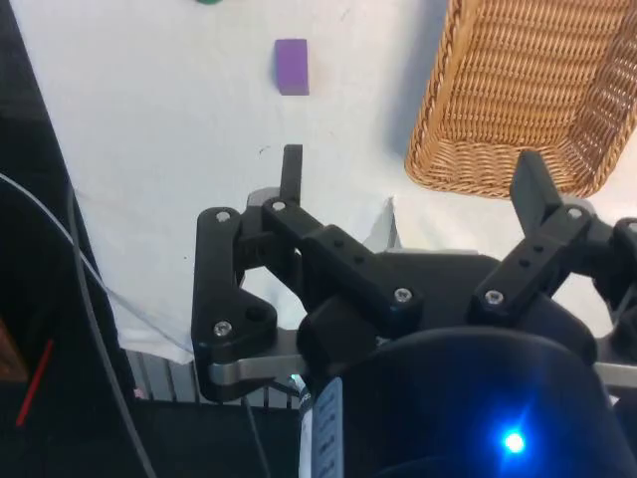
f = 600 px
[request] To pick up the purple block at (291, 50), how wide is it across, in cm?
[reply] 2.9 centimeters.
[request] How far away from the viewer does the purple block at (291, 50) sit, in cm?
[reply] 55.9 centimeters.
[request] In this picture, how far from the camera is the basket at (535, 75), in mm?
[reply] 559 millimeters.
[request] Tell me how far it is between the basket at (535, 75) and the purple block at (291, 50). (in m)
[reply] 0.226 meters.
